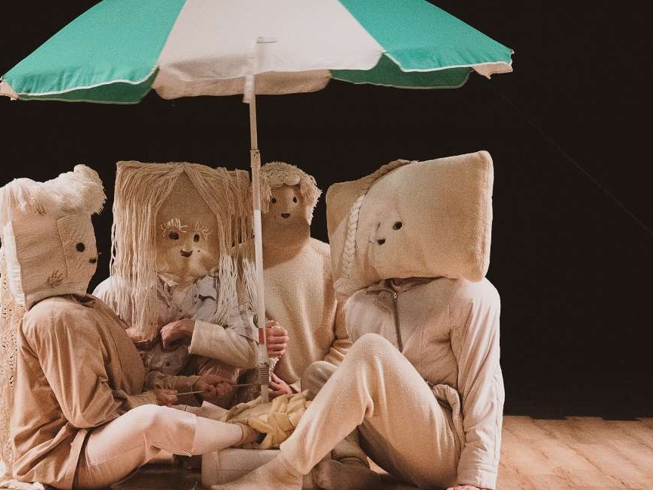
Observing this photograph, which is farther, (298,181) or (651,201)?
(651,201)

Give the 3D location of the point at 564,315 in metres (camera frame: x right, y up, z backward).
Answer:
(1.14, -0.34, -6.49)

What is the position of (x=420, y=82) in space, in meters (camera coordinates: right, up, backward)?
(0.32, 0.56, -4.64)

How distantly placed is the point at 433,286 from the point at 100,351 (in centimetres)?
104

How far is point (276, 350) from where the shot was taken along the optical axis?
4.38 metres

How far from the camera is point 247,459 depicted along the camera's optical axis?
418 centimetres

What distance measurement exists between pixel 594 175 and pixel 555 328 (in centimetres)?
81

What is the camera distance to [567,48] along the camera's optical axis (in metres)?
6.03

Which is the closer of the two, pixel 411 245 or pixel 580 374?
pixel 411 245

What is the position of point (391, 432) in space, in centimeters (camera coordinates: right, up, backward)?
(19, -56, -407)

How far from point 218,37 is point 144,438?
1219 millimetres

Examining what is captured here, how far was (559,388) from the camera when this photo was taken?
617 centimetres

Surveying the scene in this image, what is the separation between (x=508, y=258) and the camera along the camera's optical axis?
6.29m

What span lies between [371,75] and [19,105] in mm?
2102

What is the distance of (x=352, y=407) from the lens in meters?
3.97

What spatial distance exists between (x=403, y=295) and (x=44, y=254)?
1.12 metres

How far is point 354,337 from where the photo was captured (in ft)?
14.4

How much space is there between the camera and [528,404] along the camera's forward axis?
19.2 ft

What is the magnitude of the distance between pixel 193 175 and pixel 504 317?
8.35 feet

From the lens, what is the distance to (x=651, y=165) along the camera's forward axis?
6.16 metres

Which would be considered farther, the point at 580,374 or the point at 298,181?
the point at 580,374
